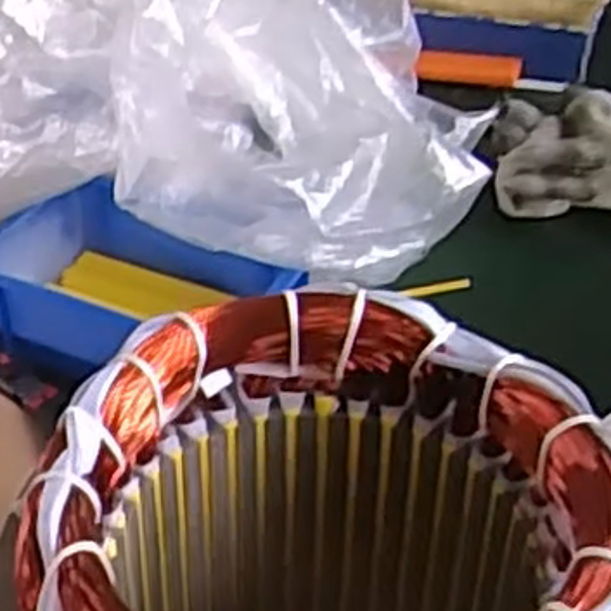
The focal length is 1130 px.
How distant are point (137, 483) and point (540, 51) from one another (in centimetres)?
55.4

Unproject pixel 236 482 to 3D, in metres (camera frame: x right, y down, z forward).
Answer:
(-0.020, 0.049, 0.319)

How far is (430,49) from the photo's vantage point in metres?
0.776

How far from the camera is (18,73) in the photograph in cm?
51.1

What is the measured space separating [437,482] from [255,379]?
5.7 cm

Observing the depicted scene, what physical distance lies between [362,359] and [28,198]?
0.898 feet

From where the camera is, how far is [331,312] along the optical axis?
0.303 m

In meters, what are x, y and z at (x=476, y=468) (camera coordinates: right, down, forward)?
(0.045, 0.043, 0.305)

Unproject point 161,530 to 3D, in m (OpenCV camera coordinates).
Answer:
(-0.038, 0.059, 0.302)

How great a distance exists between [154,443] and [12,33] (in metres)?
0.280

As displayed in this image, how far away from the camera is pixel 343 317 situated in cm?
30.3

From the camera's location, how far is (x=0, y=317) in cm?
52.8

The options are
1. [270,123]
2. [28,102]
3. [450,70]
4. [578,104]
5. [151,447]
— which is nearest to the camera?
[151,447]

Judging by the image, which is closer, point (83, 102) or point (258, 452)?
point (258, 452)

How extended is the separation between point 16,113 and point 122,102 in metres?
0.053

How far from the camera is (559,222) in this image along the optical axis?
2.109 feet

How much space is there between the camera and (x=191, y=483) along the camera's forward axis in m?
0.310

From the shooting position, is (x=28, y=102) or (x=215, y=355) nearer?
(x=215, y=355)

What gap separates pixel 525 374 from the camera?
29.3cm

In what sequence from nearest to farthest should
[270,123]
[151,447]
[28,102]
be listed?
[151,447]
[28,102]
[270,123]

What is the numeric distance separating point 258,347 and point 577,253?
0.367 metres

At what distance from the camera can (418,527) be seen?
0.313m

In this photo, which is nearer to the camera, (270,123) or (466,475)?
(466,475)
